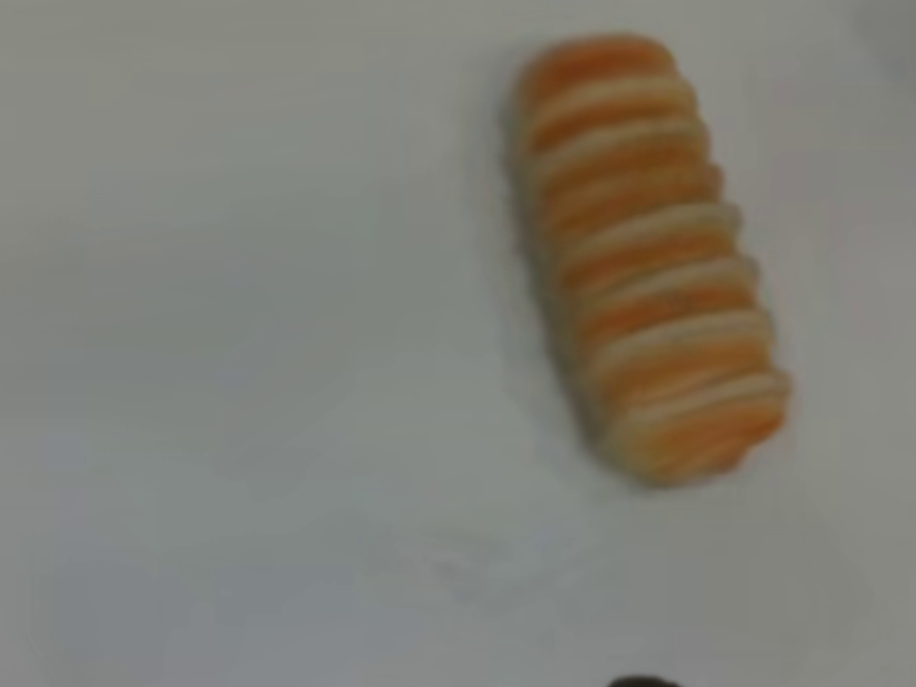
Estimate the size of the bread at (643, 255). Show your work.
Actual size ≈ 12.2 cm
Edge pixels: (584, 40), (705, 475)
Size in pixels = sqrt((705 - 584)^2 + (475 - 40)^2) = 452 px
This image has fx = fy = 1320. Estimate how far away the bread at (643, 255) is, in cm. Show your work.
Depth = focal length * actual size / size in pixels = 1320 * 12.2 / 452 = 35.6 cm
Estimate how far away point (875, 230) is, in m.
0.42
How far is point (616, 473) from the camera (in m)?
0.38
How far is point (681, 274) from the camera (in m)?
0.35
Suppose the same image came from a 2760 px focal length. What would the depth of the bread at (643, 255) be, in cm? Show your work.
Depth = focal length * actual size / size in pixels = 2760 * 12.2 / 452 = 74.5 cm
